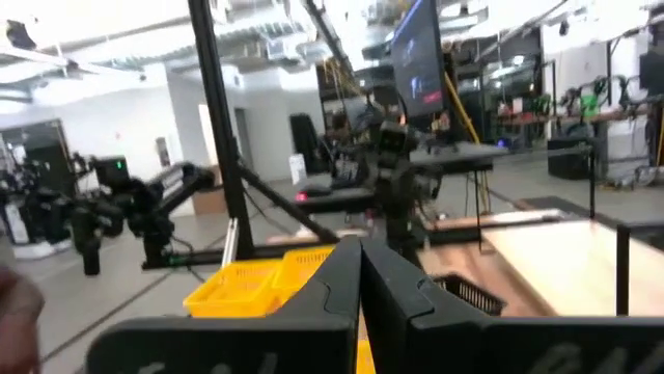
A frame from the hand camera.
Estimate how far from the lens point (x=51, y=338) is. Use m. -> roughly 2.26m
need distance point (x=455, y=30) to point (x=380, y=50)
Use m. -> roughly 1.03m
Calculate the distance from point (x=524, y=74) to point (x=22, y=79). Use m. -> roughly 6.24m
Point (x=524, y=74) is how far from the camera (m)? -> roughly 4.27m
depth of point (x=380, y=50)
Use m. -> roughly 4.18m
